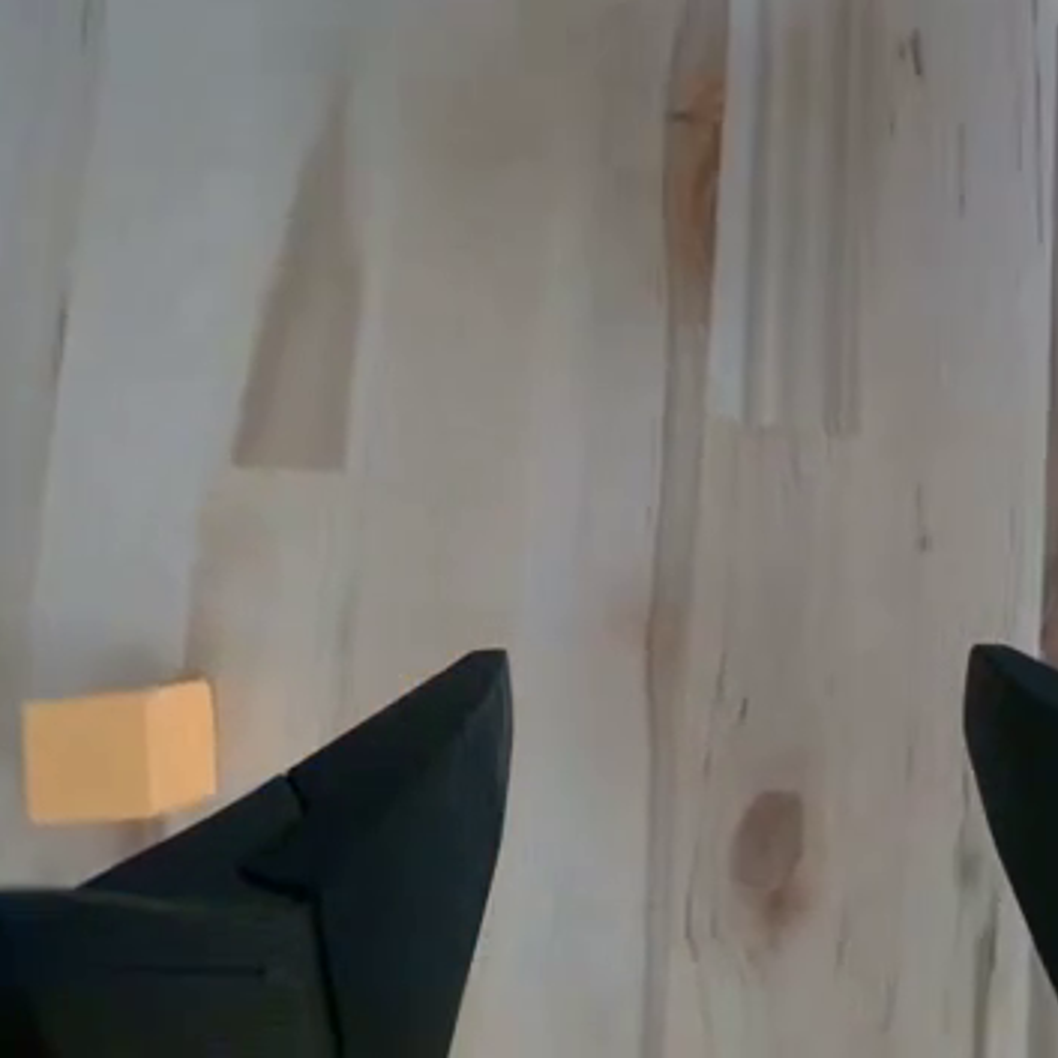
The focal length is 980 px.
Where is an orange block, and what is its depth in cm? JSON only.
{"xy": [121, 747], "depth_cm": 22.3}
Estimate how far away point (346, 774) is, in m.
0.074
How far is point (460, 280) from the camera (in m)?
0.260
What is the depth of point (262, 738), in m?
0.251
